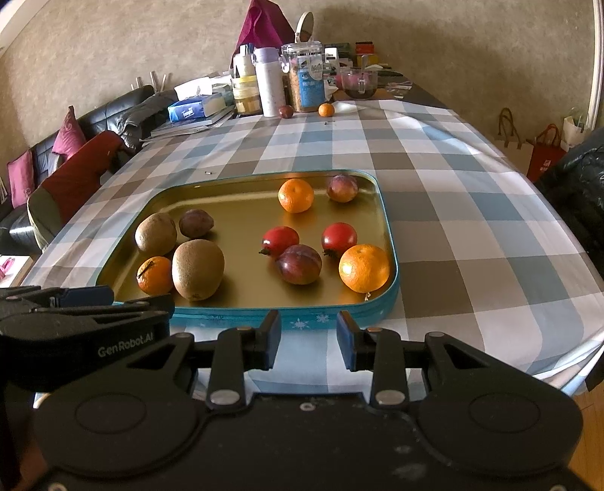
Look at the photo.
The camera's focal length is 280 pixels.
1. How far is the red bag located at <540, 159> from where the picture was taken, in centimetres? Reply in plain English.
The range from the camera to the red bag located at <540, 159> is 149.8 centimetres.
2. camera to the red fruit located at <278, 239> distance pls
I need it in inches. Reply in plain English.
The z-distance from the camera to the red fruit located at <278, 239> is 10.6 inches.
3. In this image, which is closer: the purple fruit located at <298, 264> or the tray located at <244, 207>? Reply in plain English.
Of the two, the purple fruit located at <298, 264> and the tray located at <244, 207>, the one nearest the camera is the purple fruit.
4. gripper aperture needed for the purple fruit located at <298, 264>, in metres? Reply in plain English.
In reality, the purple fruit located at <298, 264> is 0.037 metres wide.
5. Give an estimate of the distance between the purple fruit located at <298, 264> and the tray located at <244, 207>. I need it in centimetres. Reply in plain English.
Between the purple fruit located at <298, 264> and the tray located at <244, 207>, the distance is 15.6 centimetres.
